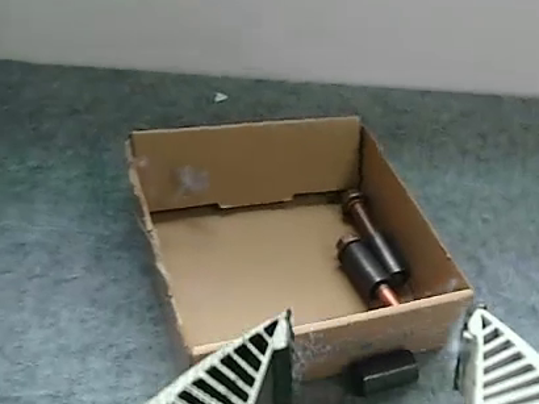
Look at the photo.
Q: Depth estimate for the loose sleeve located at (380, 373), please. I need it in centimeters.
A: 30.9cm
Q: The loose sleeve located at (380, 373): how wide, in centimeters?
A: 1.8cm
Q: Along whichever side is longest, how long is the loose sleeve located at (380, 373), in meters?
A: 0.037m
